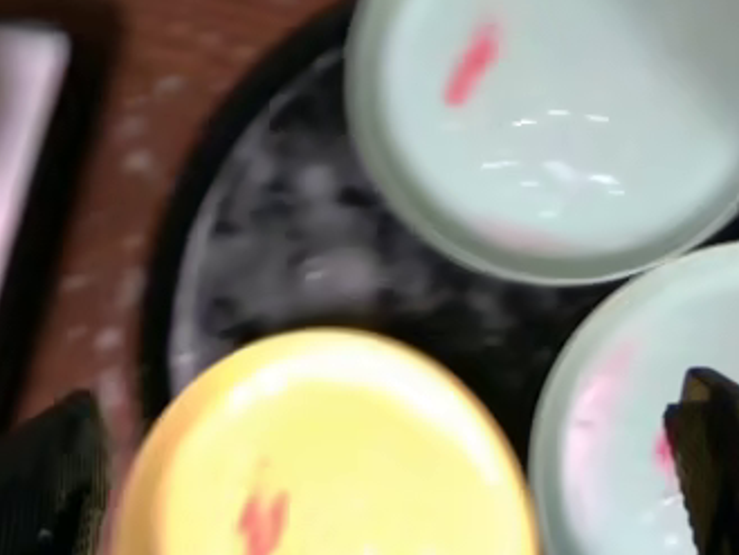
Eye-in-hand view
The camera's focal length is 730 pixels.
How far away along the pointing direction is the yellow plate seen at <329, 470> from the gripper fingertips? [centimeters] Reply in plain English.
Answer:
Depth-wise, along the approach, the yellow plate seen at <329, 470> lies in front of the fingers by 17.2 centimeters.
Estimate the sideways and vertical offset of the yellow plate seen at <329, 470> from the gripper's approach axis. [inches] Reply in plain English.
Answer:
The in-plane displacement from the gripper axis to the yellow plate seen at <329, 470> amounts to 0.8 inches to the left and 7.4 inches down.
